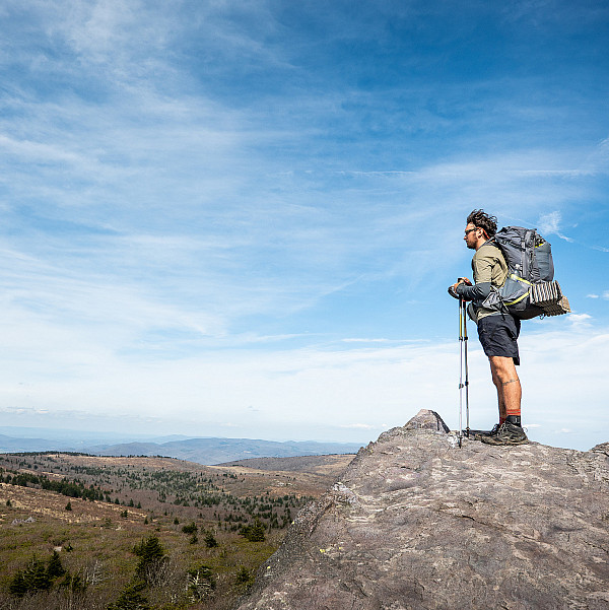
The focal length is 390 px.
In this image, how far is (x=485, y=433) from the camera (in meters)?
7.04

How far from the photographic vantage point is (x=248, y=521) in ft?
153

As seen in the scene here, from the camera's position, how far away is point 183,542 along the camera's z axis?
28.2 metres

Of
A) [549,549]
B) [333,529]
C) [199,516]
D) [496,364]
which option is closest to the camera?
[549,549]

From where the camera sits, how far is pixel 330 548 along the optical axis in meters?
4.05

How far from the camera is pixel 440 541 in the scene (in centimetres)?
391

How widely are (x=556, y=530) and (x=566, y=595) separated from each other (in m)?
1.00

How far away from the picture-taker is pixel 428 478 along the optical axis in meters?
5.38

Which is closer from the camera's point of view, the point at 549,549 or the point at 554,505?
the point at 549,549

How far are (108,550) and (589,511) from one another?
1070 inches

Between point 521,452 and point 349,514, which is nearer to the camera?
point 349,514

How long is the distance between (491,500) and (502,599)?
1540 mm

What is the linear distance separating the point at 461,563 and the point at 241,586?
14860mm

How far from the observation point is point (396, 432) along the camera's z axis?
23.9ft

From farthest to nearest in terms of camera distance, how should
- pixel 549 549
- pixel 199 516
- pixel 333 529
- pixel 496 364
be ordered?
1. pixel 199 516
2. pixel 496 364
3. pixel 333 529
4. pixel 549 549

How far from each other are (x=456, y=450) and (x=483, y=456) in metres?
0.43

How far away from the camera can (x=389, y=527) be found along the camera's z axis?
4.34 meters

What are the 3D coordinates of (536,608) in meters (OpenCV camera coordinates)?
(1.80, 2.36, 3.04)

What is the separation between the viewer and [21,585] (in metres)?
14.7

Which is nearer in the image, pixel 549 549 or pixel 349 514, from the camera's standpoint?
pixel 549 549

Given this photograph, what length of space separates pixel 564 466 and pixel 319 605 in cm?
405

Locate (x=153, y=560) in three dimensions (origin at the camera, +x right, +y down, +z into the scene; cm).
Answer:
(-727, 1234, 1888)

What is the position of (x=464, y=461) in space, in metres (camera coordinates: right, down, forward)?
(2.36, 2.31, 5.77)
